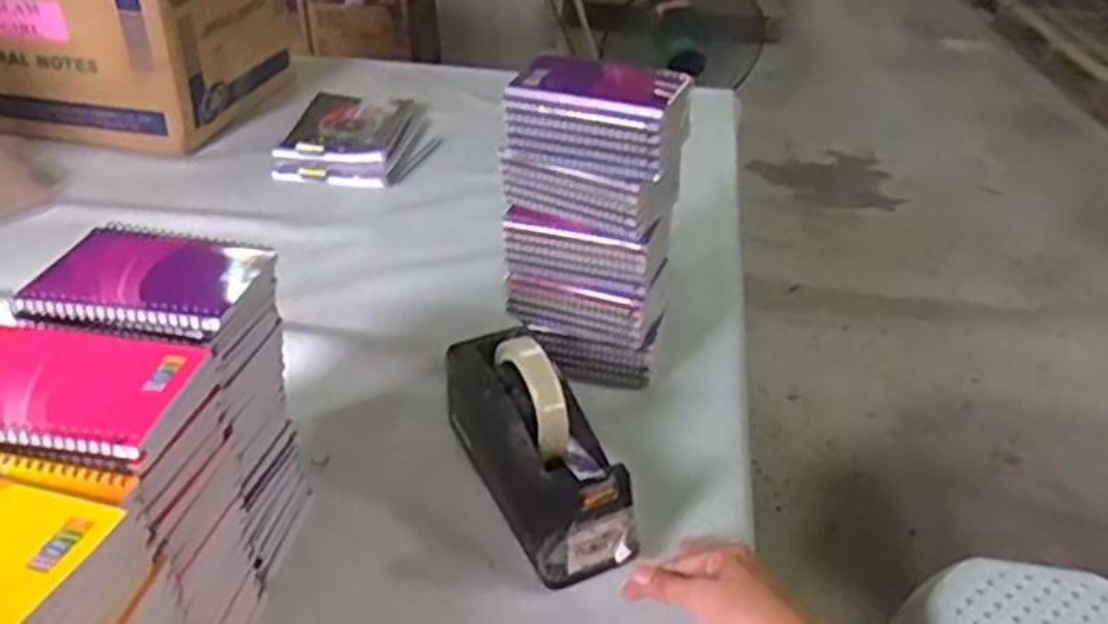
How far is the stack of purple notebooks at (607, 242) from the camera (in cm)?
76.1
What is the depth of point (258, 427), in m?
0.55
